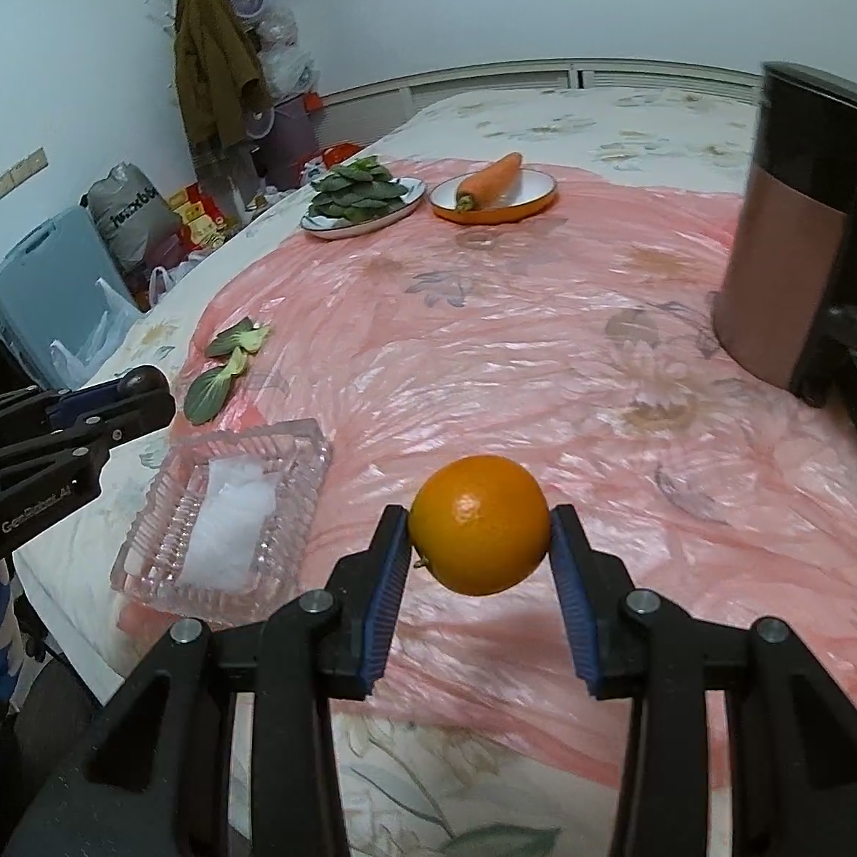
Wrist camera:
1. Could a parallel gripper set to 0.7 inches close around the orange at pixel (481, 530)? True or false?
false
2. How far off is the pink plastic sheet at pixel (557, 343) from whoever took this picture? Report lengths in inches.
13.4
